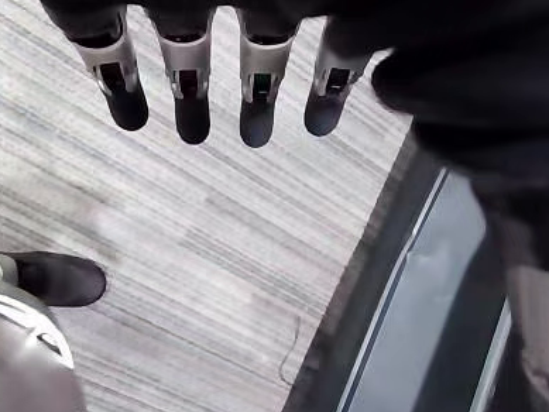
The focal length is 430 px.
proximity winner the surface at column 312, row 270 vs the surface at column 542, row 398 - The surface at column 542, row 398.
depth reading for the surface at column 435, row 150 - 78 mm.
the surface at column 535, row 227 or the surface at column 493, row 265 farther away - The surface at column 493, row 265.
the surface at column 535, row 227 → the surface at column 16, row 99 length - 580 mm.
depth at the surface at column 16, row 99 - 512 mm.
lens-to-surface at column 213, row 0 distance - 81 mm.
